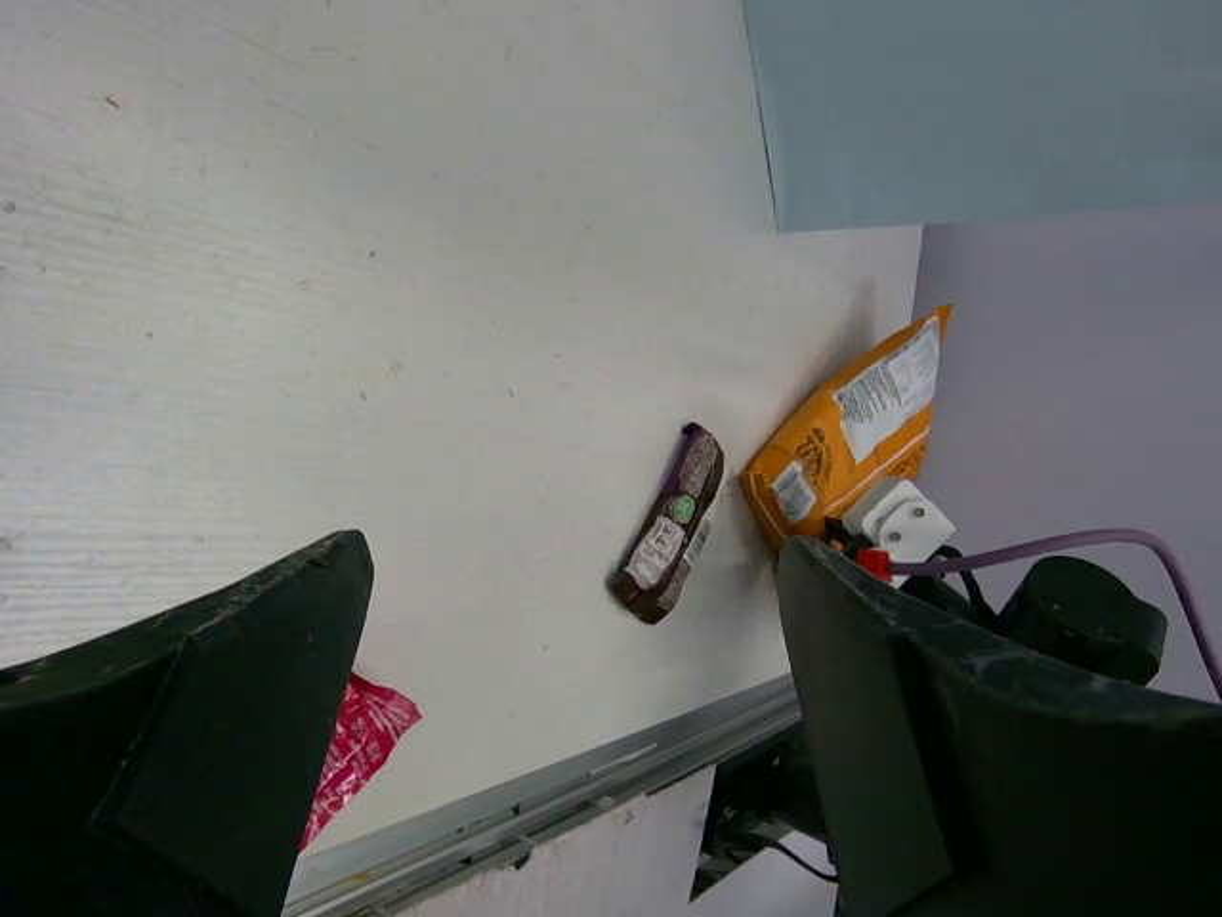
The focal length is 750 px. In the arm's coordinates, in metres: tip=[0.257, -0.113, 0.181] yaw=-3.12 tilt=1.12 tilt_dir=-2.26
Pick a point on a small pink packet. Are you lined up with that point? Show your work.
Small pink packet: at (356, 742)
Going straight down, the gripper lands at: (190, 477)
Gap right in the image ≈ 0.041 m
Gap up in the image ≈ -0.104 m
Image right, in the arm's axes = (cos(yaw), sin(yaw)) = (cos(-3.12), sin(-3.12)) = (-1.000, -0.022)
Image up, in the arm's axes = (-sin(yaw), cos(yaw)) = (0.022, -1.000)
Move = gap right × image right + gap up × image up = 0.041 × (-1.000, -0.022) + (-0.104) × (0.022, -1.000) = (-0.043, 0.103) m
Goal = tip + move = (0.257, -0.113) + (-0.043, 0.103) = (0.214, -0.010) m
Distance to move = √((-0.043)² + 0.103²) = 0.112 m
Lined up (within 0.02 m)? 0.112 ≥ 0.02, so no
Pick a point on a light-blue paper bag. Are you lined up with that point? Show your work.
Light-blue paper bag: at (974, 106)
Going straight down, the gripper lands at: (190, 477)
Gap right in the image ≈ 0.369 m
Gap up in the image ≈ 0.182 m
Image right, in the arm's axes = (cos(yaw), sin(yaw)) = (cos(-3.12), sin(-3.12)) = (-1.000, -0.022)
Image up, in the arm's axes = (-sin(yaw), cos(yaw)) = (0.022, -1.000)
Move = gap right × image right + gap up × image up = 0.369 × (-1.000, -0.022) + 0.182 × (0.022, -1.000) = (-0.365, -0.190) m
Goal = tip + move = (0.257, -0.113) + (-0.365, -0.190) = (-0.108, -0.303) m
Distance to move = √((-0.365)² + (-0.190)²) = 0.411 m
Lined up (within 0.02 m)? 0.411 ≥ 0.02, so no
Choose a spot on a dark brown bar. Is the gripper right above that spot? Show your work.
Dark brown bar: at (669, 526)
Going straight down, the gripper lands at: (190, 477)
Gap right in the image ≈ 0.265 m
Gap up in the image ≈ -0.060 m
Image right, in the arm's axes = (cos(yaw), sin(yaw)) = (cos(-3.12), sin(-3.12)) = (-1.000, -0.022)
Image up, in the arm's axes = (-sin(yaw), cos(yaw)) = (0.022, -1.000)
Move = gap right × image right + gap up × image up = 0.265 × (-1.000, -0.022) + (-0.060) × (0.022, -1.000) = (-0.266, 0.054) m
Goal = tip + move = (0.257, -0.113) + (-0.266, 0.054) = (-0.009, -0.059) m
Distance to move = √((-0.266)² + 0.054²) = 0.271 m
Lined up (within 0.02 m)? 0.271 ≥ 0.02, so no
